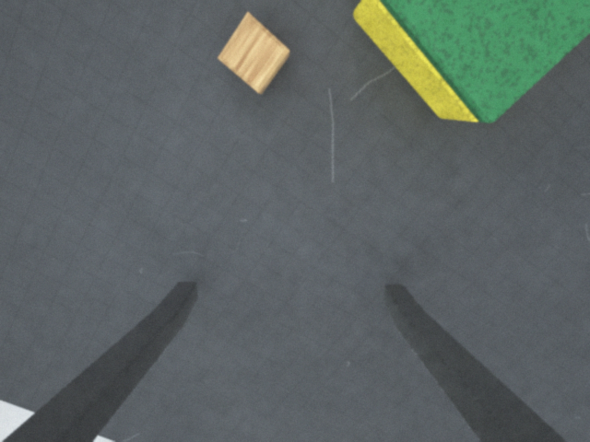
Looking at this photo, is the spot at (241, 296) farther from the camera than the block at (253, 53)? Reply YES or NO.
YES
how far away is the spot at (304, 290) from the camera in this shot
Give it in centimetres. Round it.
16 cm
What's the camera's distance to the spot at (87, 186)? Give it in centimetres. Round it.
14 cm
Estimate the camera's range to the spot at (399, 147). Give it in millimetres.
139 mm
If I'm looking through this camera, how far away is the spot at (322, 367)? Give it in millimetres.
184 mm
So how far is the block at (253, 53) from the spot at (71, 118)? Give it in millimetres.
84 mm
